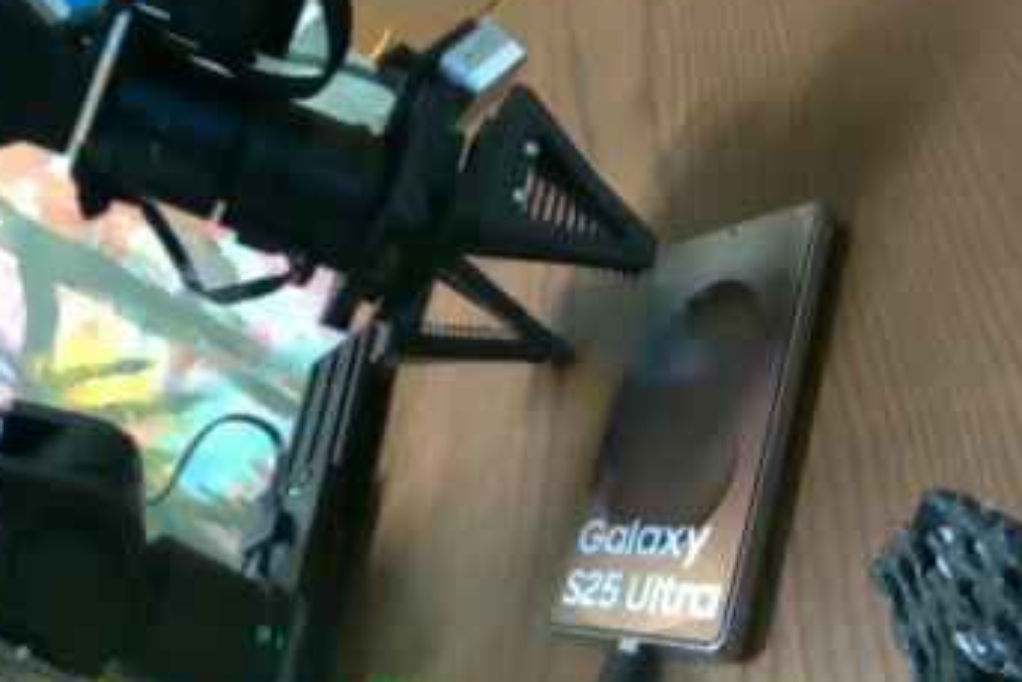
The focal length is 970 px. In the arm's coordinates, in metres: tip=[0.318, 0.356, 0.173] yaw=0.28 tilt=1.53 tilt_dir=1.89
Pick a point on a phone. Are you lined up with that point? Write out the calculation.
Phone: pixel (707, 421)
Where the gripper would land if it went straight down: below the picture
Offset right in the picture ≈ -0.013 m
Offset up in the picture ≈ 0.190 m
Picture right, in the arm's axes = (cos(yaw), sin(yaw)) = (cos(0.28), sin(0.28)) = (0.961, 0.276)
Picture up, in the arm's axes = (-sin(yaw), cos(yaw)) = (-0.276, 0.961)
Move = offset right × picture right + offset up × picture up = -0.013 × (0.961, 0.276) + 0.190 × (-0.276, 0.961) = (-0.065, 0.179) m
Target = tip + move = (0.318, 0.356) + (-0.065, 0.179) = (0.253, 0.535) m
Distance to move = √((-0.065)² + 0.179²) = 0.190 m
Lined up (within 0.02 m)? 0.190 ≥ 0.02, so no
